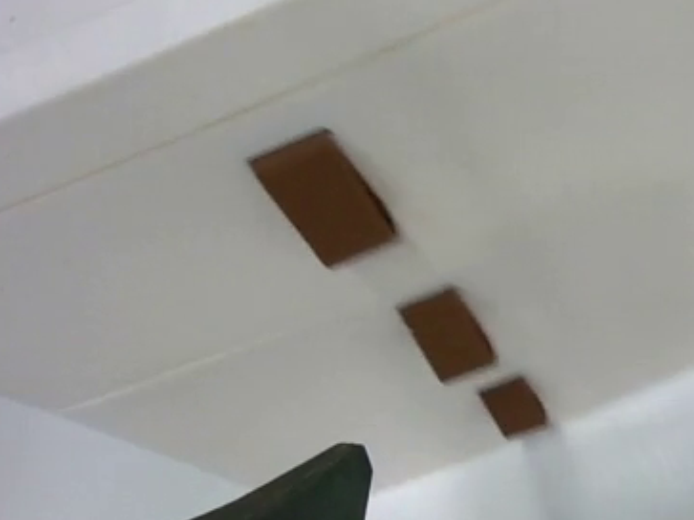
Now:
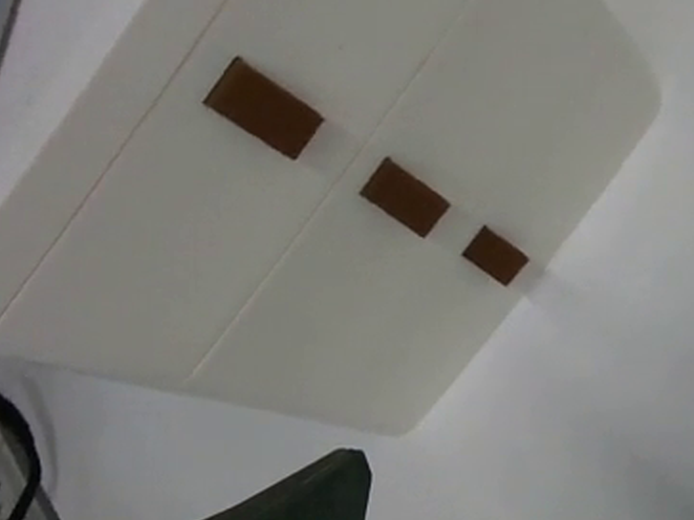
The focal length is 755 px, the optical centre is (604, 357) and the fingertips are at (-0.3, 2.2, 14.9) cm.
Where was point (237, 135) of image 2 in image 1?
[268, 211]
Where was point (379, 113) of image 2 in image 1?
[464, 244]
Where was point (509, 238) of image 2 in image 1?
[537, 390]
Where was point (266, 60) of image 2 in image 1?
[362, 145]
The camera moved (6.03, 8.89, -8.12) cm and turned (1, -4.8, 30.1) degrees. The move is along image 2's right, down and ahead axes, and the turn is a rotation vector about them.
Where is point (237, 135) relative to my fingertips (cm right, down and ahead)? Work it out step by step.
Match in image 1: (268, 211)
Lens distortion: small
With the camera's turn undone = (268, 211) rotated by (-1, 4.8, -30.1) degrees = (316, 394)
Disparity in y = 394 - 135 = 259 px
Pixels from centre = 394 - 357 = 37 px
Depth = (focal length * move down - pixels from centre * move ahead) / disparity = (755 * 8.89 - 37 * (-8.12)) / 259 = (6711.95 - (-300.44)) / 259 = 7012.39 / 259 = 27.1 cm
Right of the camera: about -13.3 cm
Down from the camera: about -8.1 cm
From the fingertips = (right, down, depth) - fingertips = (-13.3, -8.1, 27.1) - (-0.3, 2.2, 14.9) = (-13.0, -10.3, 12.2) cm
Would the fingertips close on that exact spot? no
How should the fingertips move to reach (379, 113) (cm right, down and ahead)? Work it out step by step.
Match in image 1: (464, 244)
Lens distortion: small
With the camera's turn undone = (464, 244) rotated by (-1, 4.8, -30.1) degrees = (492, 326)
Disparity in y = 326 - 113 = 213 px
Pixels from centre = 326 - 357 = -31 px
Depth = (focal length * move down - pixels from centre * move ahead) / disparity = (755 * 8.89 - (-31) * (-8.12)) / 213 = (6711.95 - 251.72) / 213 = 6460.23 / 213 = 30.3 cm
Right of the camera = (x - centre x) * depth / focal length = (379 - 604) * 30.3 / 755 = -9.0 cm
Down from the camera = (y - centre y) * depth / focal length = (113 - 357) * 30.3 / 755 = -9.8 cm
From the fingertips = (right, down, depth) - fingertips = (-9.0, -9.8, 30.3) - (-0.3, 2.2, 14.9) = (-8.7, -12.0, 15.4) cm
Would the fingertips close on that exact spot? no
